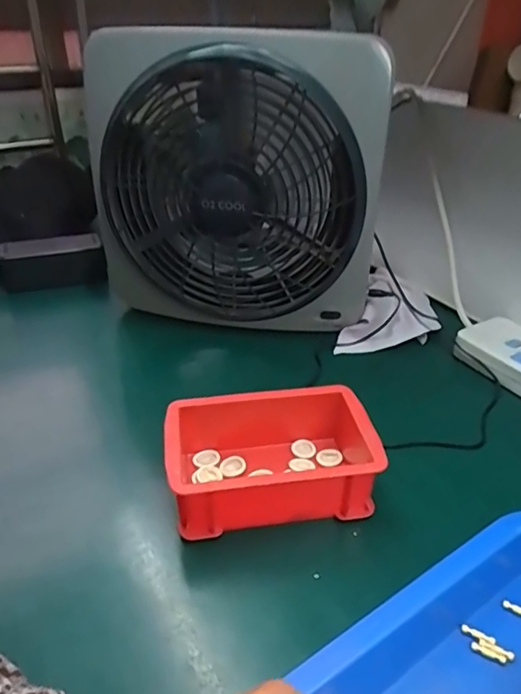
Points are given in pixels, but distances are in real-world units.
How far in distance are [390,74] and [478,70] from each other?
192.0 cm

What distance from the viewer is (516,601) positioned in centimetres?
32.9

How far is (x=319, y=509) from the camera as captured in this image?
37.4 centimetres

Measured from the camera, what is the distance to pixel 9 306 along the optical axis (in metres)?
0.71

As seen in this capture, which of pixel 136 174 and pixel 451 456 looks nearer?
pixel 451 456

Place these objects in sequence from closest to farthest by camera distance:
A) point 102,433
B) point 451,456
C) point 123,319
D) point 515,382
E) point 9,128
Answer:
point 451,456
point 515,382
point 123,319
point 102,433
point 9,128

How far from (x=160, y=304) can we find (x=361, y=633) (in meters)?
0.46

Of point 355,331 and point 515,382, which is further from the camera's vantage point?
point 355,331

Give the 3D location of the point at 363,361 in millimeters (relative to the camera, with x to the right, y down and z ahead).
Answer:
(111, 15, 566)

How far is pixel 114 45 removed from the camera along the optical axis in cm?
45.2

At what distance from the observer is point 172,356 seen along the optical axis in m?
0.71

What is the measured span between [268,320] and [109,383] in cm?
30.6

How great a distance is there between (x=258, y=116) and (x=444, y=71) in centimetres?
235.3

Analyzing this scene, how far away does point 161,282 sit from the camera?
605 mm

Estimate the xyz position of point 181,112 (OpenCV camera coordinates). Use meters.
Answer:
(-0.077, -0.228, 0.513)

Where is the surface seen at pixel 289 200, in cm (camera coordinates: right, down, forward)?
(2.8, -14.3, 51.6)

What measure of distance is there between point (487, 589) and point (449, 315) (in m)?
0.35

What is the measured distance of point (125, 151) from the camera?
53.7 cm

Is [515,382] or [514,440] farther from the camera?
[515,382]

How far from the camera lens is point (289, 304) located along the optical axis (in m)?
0.60

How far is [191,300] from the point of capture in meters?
0.62

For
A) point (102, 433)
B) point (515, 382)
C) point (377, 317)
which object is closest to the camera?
point (515, 382)

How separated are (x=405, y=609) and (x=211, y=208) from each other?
1.276 ft
